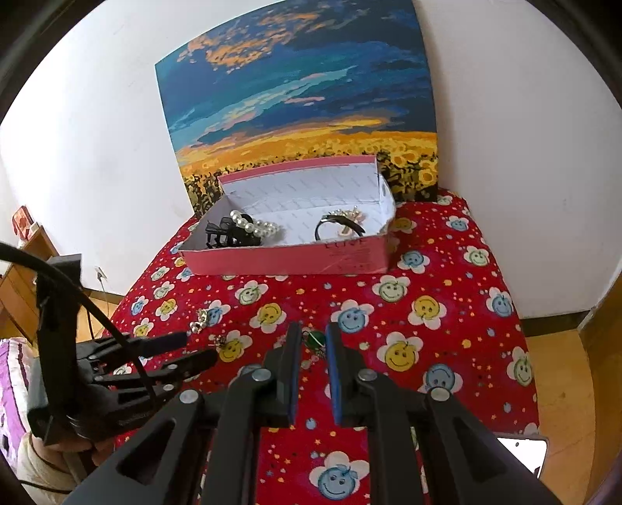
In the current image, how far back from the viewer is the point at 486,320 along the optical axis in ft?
0.58

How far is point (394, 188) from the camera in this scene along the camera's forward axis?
0.36 m

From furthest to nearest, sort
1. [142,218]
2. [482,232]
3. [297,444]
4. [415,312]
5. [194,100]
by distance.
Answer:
[142,218], [482,232], [194,100], [415,312], [297,444]

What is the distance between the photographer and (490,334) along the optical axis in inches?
6.59

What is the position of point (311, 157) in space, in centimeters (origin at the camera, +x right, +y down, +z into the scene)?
(-0.1, -18.2, 35.8)

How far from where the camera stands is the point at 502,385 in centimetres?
13.1

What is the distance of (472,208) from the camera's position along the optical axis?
37.6 cm

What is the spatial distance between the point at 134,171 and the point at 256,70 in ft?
1.55

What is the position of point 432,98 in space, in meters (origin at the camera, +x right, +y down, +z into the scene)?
(0.178, -0.252, 0.250)

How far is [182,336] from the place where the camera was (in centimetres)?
20.8

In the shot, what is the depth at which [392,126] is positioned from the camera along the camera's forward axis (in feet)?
0.97

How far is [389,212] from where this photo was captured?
0.28 meters

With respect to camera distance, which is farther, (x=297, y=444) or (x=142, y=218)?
(x=142, y=218)

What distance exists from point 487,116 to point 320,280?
401mm

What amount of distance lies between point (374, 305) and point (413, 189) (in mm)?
232

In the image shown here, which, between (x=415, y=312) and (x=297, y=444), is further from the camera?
(x=415, y=312)

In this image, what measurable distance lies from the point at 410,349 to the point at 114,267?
4.144 feet
